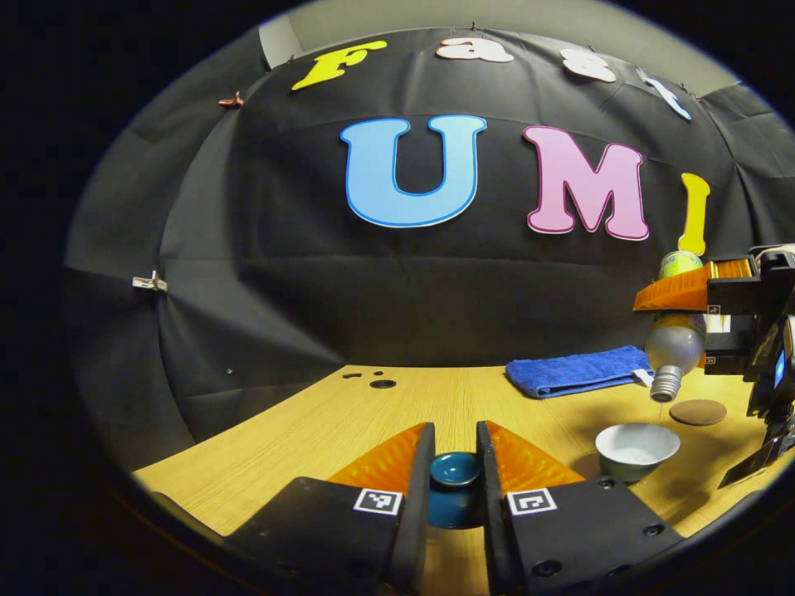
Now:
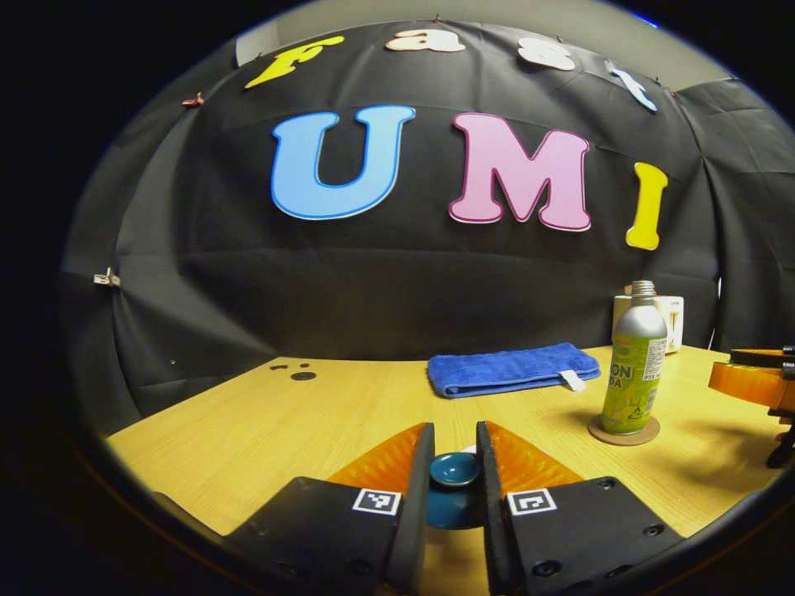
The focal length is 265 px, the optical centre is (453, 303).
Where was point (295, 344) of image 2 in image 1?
[363, 351]
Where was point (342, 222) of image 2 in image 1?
[424, 230]
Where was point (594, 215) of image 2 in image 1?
[651, 224]
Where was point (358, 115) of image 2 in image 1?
[431, 124]
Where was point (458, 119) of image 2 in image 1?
[528, 131]
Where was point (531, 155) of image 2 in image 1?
[595, 168]
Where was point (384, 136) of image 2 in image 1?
[460, 146]
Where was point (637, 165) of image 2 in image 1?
[684, 176]
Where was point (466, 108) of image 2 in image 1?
[532, 121]
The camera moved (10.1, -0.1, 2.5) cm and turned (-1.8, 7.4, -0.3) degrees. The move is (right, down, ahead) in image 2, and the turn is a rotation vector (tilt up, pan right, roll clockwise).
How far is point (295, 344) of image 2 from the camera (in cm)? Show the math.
Same point in image 1: (363, 351)
Lens distortion: too large to triangulate
Depth ≈ 56.4 cm
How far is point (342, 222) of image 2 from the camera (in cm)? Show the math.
Same point in image 1: (424, 230)
Lens distortion: too large to triangulate
Depth ≈ 49.5 cm
